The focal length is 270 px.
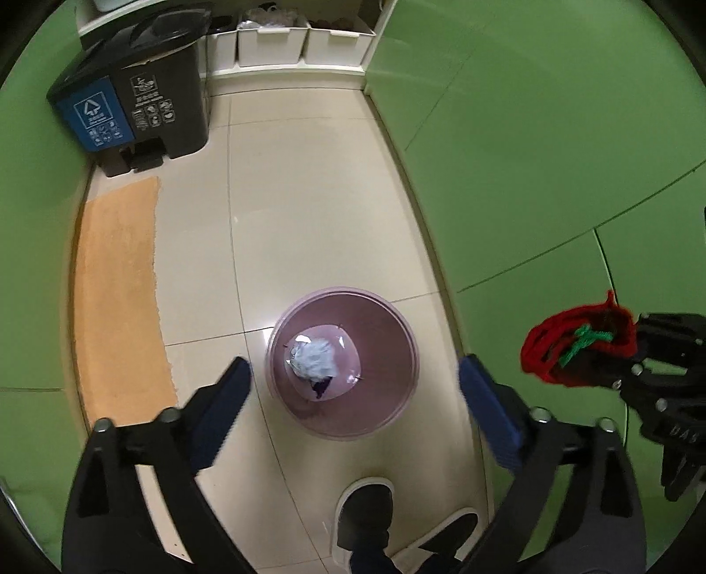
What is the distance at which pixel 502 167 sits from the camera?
15.08 inches

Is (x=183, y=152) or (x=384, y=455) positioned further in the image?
(x=183, y=152)

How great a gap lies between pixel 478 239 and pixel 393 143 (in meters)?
0.408

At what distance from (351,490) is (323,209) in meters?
0.647

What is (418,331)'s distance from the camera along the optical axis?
24.13 inches

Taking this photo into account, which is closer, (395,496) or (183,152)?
(395,496)

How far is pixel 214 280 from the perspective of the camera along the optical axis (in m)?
0.523

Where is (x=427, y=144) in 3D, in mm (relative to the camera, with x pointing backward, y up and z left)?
(-561, 334, -177)

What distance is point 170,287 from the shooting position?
49.2 cm

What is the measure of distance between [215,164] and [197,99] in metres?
0.190

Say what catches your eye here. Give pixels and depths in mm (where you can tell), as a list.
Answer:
- small purple bin (342,364): 516 mm
- pale tiled floor (308,198): 629 mm
- black pedal bin (136,84)
- orange mat (118,287): 451 mm

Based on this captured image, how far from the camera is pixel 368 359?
1.657 feet

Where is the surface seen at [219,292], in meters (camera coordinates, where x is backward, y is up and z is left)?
(-0.521, -0.013, 0.278)

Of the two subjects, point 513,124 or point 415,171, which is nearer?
point 513,124

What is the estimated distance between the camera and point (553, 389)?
34.5cm

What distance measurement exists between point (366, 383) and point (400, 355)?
13.7 centimetres

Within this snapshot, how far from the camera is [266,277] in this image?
1.819 feet

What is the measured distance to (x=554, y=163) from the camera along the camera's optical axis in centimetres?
28.3
